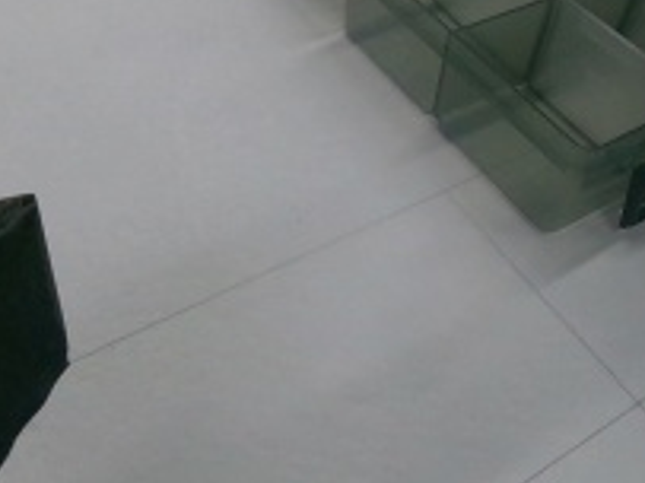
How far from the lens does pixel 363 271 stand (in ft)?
0.711

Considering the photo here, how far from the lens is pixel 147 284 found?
211 mm

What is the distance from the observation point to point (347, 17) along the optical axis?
28.0cm

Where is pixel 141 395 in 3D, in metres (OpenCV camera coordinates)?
(-0.049, 0.042, 0.188)

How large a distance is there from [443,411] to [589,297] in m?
0.064

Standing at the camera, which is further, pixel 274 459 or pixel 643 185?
pixel 643 185

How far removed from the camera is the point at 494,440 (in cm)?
18.4

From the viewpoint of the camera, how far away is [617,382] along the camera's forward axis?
19.5 centimetres

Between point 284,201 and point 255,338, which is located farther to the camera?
point 284,201

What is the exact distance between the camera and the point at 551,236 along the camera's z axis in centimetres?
22.8

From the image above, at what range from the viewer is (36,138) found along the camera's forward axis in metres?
0.246

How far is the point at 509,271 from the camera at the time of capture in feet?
0.717

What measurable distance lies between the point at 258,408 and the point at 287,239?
0.192ft

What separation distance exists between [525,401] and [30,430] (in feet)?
0.442

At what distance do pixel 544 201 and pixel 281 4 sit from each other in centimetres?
14.8

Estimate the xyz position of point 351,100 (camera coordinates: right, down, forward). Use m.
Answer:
(0.011, -0.053, 0.265)

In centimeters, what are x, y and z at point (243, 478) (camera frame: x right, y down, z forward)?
(-2.0, 6.1, 17.5)

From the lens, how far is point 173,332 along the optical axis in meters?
0.201

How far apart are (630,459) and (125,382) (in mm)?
140

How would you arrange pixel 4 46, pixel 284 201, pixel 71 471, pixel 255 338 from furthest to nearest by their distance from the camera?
pixel 4 46
pixel 284 201
pixel 255 338
pixel 71 471

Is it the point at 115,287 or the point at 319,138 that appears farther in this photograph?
the point at 319,138

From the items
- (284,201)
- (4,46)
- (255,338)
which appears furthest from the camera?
(4,46)

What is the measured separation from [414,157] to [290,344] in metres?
0.088
